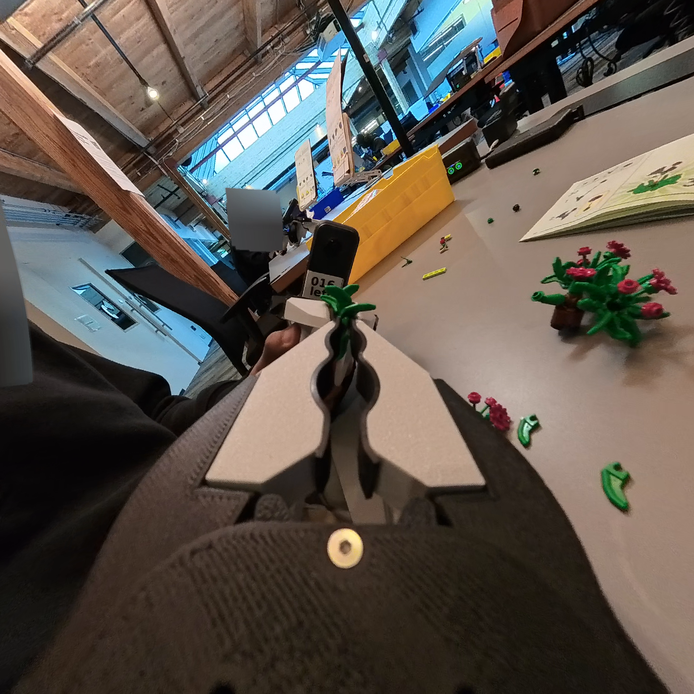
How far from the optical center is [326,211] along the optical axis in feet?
6.79

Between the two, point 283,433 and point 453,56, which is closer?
point 283,433

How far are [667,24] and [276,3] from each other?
5403mm

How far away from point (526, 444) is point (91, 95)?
17.079 feet

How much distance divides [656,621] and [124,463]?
0.32m

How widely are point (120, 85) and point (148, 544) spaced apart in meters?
5.76

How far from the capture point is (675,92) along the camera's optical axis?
33.9 centimetres

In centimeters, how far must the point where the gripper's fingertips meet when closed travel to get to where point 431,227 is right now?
45.9

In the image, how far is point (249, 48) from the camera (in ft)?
15.68

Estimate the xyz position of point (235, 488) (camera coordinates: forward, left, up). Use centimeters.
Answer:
(6.3, 2.4, -3.1)

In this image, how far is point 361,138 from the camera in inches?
172.35

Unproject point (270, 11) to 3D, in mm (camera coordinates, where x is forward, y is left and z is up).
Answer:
(4460, 1171, 5135)

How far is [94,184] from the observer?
1554mm

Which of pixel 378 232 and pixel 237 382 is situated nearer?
pixel 237 382

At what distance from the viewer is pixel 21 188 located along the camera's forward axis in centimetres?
379.7

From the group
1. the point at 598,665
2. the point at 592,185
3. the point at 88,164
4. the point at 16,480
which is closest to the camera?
the point at 598,665

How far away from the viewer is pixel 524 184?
1.365 feet

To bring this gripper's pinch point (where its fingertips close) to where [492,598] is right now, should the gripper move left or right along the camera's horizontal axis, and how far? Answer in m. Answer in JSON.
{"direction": "right", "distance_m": 0.022}

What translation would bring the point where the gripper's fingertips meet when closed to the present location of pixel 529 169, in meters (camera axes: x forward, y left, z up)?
(0.295, -0.280, 0.259)

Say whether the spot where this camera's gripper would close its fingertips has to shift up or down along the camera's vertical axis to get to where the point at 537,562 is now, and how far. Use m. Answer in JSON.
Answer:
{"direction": "down", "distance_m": 0.053}

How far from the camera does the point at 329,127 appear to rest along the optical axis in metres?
1.41

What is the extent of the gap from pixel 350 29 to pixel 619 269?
6.088 ft

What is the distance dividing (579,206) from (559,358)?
7.48 inches

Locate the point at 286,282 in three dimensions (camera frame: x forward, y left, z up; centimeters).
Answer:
(84.4, 17.5, 18.7)

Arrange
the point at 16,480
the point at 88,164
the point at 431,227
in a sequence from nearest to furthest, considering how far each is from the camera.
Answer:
the point at 16,480 → the point at 431,227 → the point at 88,164

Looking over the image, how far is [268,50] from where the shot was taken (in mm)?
4923

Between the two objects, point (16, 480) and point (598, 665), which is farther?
point (16, 480)
